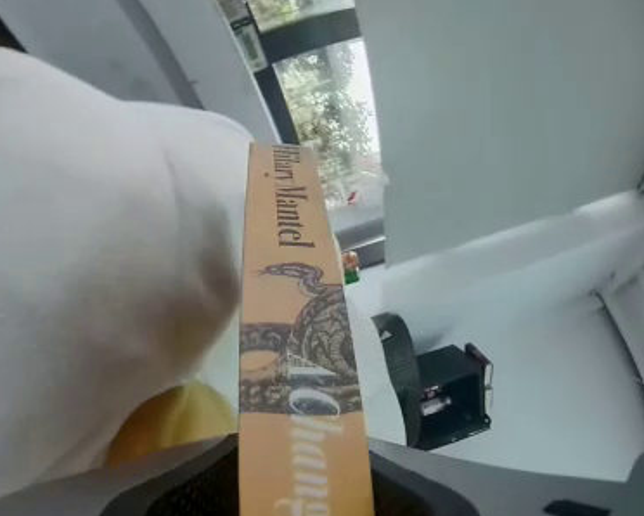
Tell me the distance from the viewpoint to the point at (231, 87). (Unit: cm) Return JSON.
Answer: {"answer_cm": 37.0}
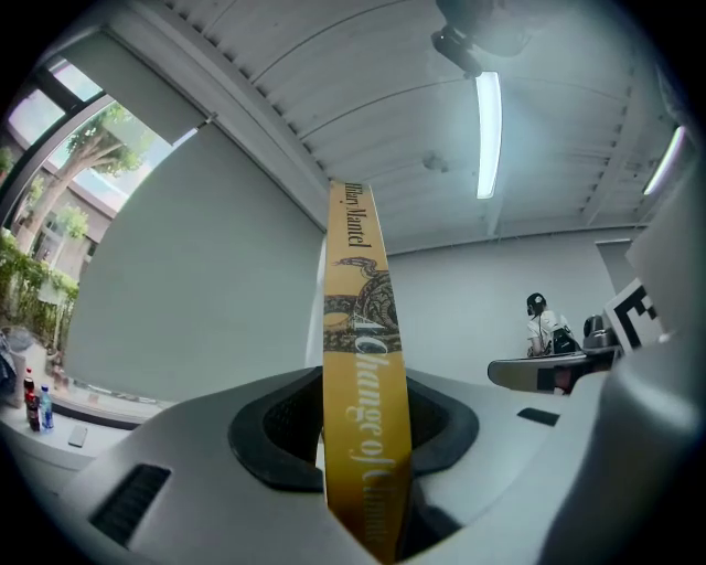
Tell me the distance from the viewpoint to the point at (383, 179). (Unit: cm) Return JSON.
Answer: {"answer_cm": 176.1}
